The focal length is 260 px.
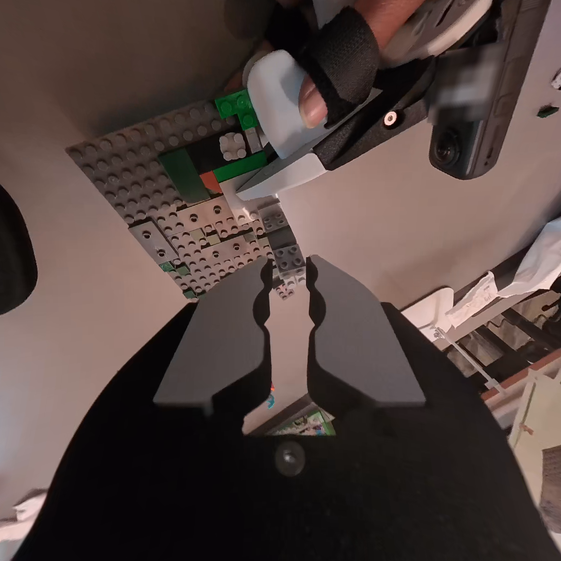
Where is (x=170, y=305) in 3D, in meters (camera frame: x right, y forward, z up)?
(-0.107, 0.260, -0.024)

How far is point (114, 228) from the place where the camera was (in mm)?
198

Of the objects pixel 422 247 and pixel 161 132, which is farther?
pixel 422 247

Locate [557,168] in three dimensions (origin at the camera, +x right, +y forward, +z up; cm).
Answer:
(34.7, 30.8, 14.0)

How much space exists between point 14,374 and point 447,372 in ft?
1.156

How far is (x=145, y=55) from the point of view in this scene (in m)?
0.145

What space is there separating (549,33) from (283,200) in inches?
10.14

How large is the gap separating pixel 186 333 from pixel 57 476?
0.040 metres

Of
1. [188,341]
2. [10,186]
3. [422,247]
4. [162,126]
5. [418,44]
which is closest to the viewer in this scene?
[188,341]

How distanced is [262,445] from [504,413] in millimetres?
400

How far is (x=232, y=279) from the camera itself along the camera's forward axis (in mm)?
109

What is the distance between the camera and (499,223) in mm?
342

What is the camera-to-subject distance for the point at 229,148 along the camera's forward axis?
145mm

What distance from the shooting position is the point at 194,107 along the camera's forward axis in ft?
0.430

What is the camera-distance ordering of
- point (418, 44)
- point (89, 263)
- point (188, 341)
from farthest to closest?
point (89, 263) → point (418, 44) → point (188, 341)

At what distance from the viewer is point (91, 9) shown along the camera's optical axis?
0.129 meters

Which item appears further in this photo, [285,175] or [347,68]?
[285,175]

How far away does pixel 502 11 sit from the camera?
0.343ft

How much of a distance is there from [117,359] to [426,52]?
1.132ft

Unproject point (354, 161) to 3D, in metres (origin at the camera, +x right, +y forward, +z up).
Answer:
(0.065, 0.222, 0.105)

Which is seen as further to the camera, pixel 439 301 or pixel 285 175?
pixel 439 301

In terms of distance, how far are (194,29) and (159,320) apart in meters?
0.231

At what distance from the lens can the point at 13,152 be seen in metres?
0.154
